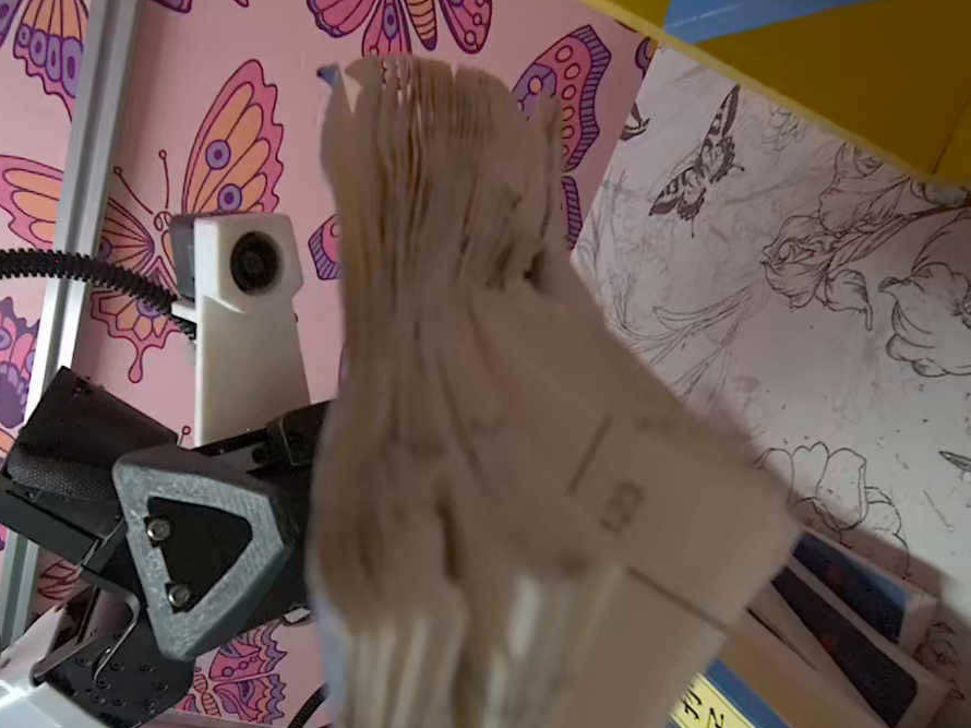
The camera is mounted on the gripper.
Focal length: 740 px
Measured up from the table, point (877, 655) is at 0.020 metres.
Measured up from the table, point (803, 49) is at 0.090 metres.
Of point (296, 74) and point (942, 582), point (296, 74) is higher.
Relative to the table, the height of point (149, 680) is 0.253 metres.
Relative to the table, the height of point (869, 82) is 0.058 metres.
